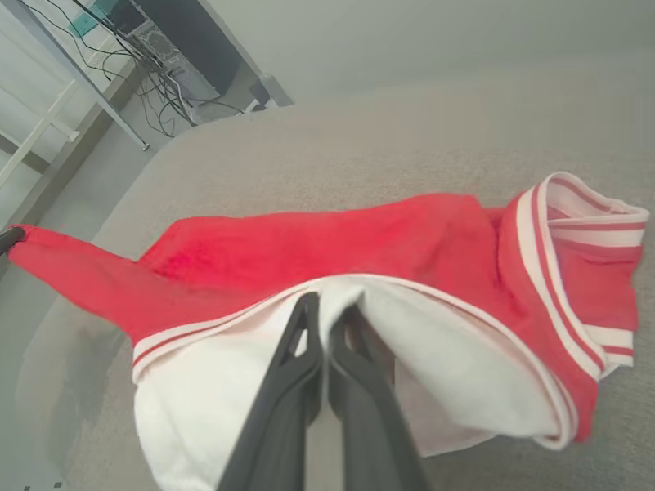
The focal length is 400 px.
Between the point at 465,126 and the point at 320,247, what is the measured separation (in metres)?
0.150

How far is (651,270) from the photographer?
0.194 meters

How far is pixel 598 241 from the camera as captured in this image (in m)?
0.201

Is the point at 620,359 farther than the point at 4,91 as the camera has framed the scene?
No

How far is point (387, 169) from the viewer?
1.060 ft

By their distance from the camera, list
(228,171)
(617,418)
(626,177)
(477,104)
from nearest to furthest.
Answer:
1. (617,418)
2. (626,177)
3. (477,104)
4. (228,171)

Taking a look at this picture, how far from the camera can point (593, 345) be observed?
172mm

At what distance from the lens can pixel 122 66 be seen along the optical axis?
1594 mm

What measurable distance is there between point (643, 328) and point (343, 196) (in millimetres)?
211

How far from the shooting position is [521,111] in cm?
29.1

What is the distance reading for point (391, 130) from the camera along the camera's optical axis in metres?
0.351

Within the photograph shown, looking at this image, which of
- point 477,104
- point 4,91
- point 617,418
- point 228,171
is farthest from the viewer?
point 4,91

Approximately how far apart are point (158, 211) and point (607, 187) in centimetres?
45.4

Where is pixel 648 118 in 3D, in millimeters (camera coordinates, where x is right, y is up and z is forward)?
(193, 77, 239)

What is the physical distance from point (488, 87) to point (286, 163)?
19.6 centimetres

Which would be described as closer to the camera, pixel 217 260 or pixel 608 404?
pixel 608 404

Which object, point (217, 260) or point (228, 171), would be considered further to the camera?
point (228, 171)

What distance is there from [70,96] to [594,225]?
6.281ft

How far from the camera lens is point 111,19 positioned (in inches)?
41.35

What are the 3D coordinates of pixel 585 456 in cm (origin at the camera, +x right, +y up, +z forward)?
(10.8, -8.9, 17.1)

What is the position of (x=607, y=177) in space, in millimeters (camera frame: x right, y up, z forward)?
(160, 39, 230)

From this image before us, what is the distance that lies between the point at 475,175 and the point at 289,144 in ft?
0.699

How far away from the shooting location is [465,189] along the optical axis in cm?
27.2
